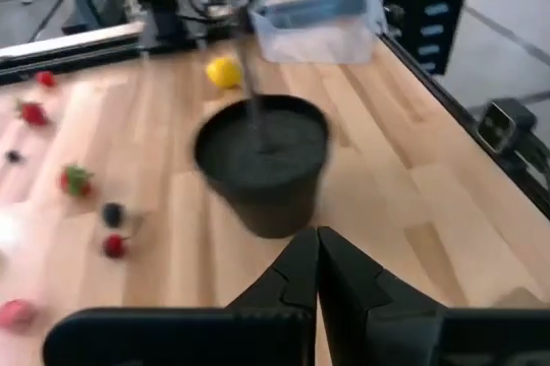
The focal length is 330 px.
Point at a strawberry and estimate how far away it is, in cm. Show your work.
Position in the image: (75, 176)
Endpoints: (70, 193), (82, 168)
Size in the image = sqrt((82 - 70)^2 + (193 - 168)^2) = 28 px
Real size ≈ 3.1 cm
Depth = focal length * real size / size in the image = 330 * 3.1 / 28 = 36.5 cm
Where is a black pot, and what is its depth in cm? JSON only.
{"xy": [263, 178], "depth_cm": 25.6}
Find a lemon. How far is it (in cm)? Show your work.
Position in the image: (222, 70)
Endpoints: (223, 57), (223, 87)
Size in the image = 87 - 57 = 30 px
Real size ≈ 4.4 cm
Depth = focal length * real size / size in the image = 330 * 4.4 / 30 = 48.4 cm
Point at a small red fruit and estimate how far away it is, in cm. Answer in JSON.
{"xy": [113, 243], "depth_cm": 32.6}
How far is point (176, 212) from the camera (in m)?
0.354
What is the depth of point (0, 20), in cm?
339.7
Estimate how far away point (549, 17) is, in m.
2.304
